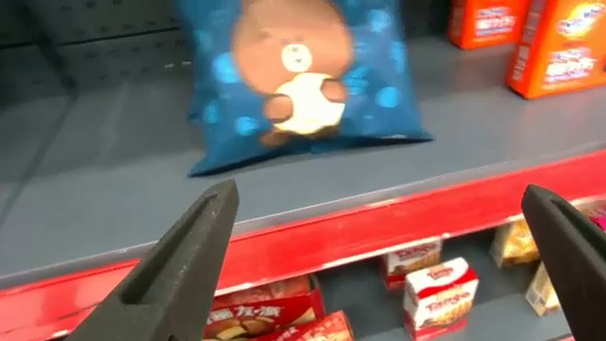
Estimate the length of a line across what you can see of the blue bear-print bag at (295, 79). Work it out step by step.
Actual span ≈ 16.7 cm
Edge pixels: (195, 87), (408, 71)
Apparent span = √((408 − 195)² + (87 − 71)²) = 214 px
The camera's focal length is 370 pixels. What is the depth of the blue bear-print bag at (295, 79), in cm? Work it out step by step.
Depth = focal length × actual span ÷ apparent span = 370 × 16.7 ÷ 214 = 28.9 cm
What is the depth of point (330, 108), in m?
0.28
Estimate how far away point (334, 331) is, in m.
0.52
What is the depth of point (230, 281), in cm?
26.9
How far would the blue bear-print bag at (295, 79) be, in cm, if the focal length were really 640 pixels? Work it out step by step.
Depth = focal length × actual span ÷ apparent span = 640 × 16.7 ÷ 214 = 49.9 cm
